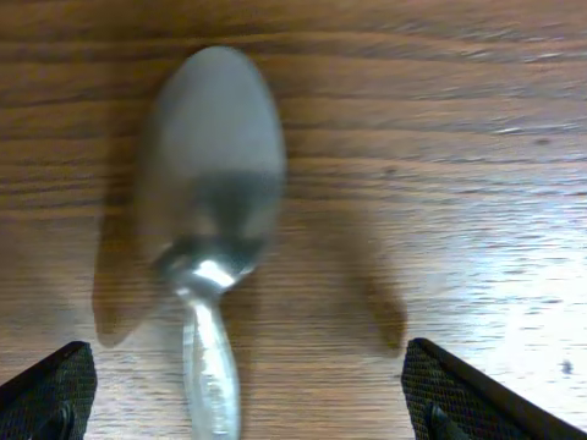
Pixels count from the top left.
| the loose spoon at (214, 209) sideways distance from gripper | 0.6 centimetres to the left |
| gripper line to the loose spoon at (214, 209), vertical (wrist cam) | 4.1 centimetres up |
